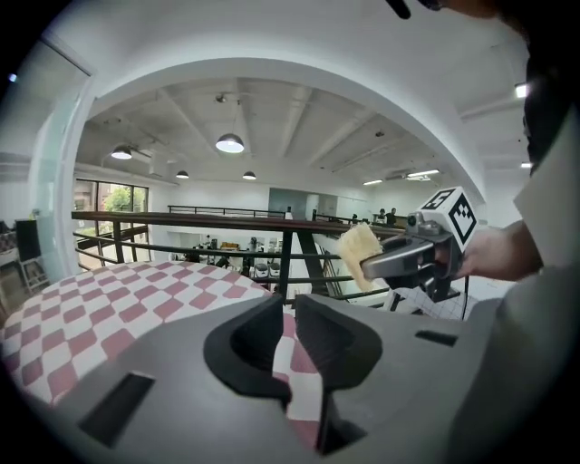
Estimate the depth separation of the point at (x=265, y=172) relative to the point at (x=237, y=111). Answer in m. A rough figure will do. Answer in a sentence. Depth difference is 2.9 m.
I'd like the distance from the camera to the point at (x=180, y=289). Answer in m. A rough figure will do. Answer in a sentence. Its depth is about 0.4 m.
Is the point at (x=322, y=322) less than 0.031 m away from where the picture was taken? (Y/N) N
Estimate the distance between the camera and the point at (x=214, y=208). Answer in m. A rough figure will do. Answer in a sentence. The point at (x=214, y=208) sits about 5.8 m away.
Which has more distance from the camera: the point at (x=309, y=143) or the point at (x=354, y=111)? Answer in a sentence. The point at (x=309, y=143) is the more distant one.
